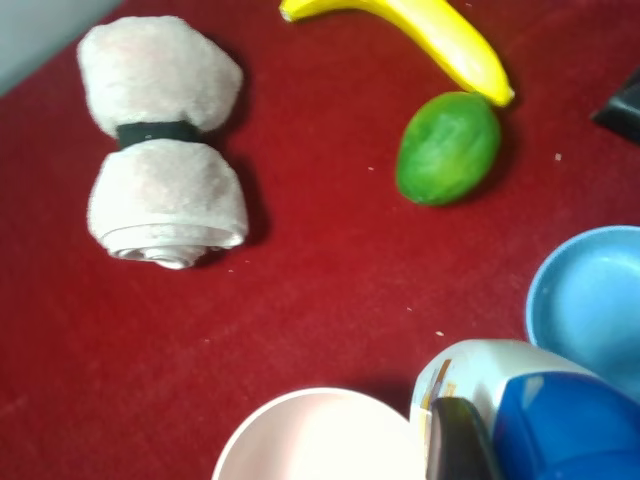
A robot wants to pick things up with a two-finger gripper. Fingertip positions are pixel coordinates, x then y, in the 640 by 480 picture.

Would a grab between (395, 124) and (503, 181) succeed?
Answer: Yes

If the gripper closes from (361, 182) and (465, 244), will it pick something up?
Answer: No

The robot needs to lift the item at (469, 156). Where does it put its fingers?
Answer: [[392, 132], [505, 177]]

